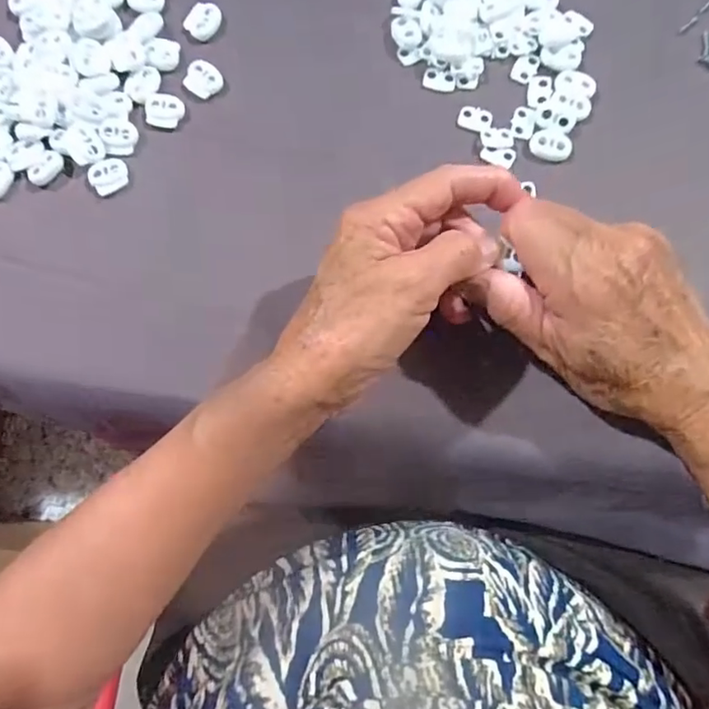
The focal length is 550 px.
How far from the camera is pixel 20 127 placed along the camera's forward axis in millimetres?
313

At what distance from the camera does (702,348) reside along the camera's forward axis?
24.4 cm

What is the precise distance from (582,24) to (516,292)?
189 mm

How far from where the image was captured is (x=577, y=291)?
0.758 feet

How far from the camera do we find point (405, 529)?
0.345m

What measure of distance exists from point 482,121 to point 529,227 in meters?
0.105

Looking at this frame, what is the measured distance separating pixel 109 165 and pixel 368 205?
168 millimetres

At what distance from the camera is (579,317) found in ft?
0.770

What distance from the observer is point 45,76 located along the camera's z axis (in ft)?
1.028

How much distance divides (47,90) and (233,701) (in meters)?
0.337

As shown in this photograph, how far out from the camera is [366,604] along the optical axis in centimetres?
28.5

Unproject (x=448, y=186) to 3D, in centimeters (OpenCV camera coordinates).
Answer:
(4.1, -7.3, 24.4)

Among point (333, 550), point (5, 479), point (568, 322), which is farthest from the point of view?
point (5, 479)

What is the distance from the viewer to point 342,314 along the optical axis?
22.1cm

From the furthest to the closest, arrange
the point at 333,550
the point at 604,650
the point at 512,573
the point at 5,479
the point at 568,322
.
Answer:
1. the point at 5,479
2. the point at 333,550
3. the point at 512,573
4. the point at 604,650
5. the point at 568,322

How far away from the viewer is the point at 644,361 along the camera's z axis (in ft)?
0.786

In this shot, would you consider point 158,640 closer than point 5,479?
Yes

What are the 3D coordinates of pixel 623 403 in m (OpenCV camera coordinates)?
(0.121, 0.022, 0.253)

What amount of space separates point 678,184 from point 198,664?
0.538 m

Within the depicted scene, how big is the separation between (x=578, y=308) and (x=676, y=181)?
36.2 centimetres

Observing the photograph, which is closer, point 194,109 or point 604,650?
point 604,650

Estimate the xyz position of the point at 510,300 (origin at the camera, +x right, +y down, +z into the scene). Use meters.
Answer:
(0.069, -0.024, 0.247)

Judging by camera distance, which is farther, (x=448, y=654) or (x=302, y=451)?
(x=302, y=451)
